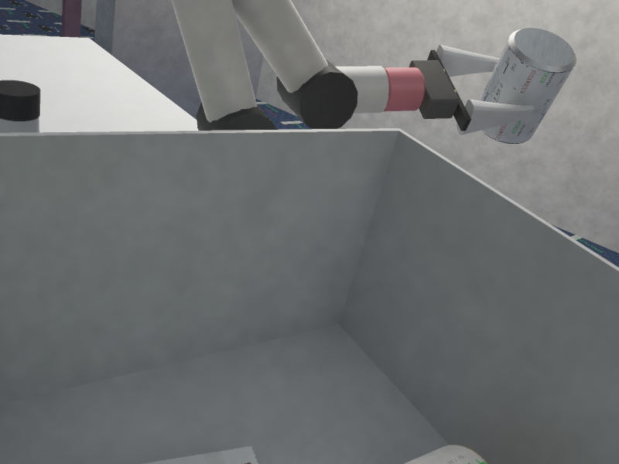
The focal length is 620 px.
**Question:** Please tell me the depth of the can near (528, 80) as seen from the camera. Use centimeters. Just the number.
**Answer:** 64

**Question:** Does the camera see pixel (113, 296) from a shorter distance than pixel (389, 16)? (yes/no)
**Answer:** yes

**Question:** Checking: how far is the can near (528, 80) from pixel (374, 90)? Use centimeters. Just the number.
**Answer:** 16

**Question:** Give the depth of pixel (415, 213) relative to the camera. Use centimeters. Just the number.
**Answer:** 53

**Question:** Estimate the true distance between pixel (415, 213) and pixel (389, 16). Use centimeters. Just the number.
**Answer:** 243

